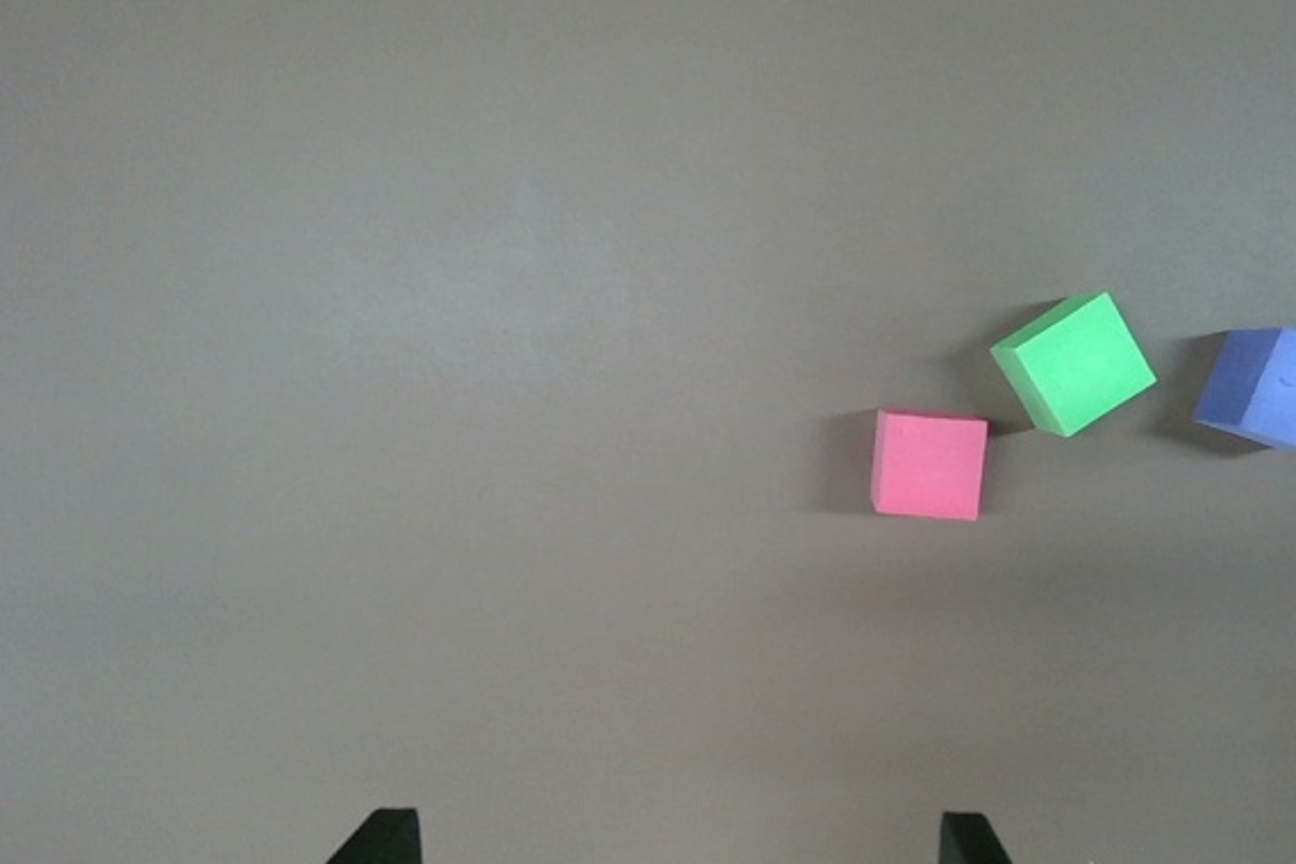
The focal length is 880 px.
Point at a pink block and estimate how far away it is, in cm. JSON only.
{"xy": [926, 453], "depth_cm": 52.3}
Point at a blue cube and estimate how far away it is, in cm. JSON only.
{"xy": [1285, 389], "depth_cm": 50.5}
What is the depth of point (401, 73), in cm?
54.9
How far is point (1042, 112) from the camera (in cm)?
54.0
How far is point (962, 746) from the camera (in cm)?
62.1
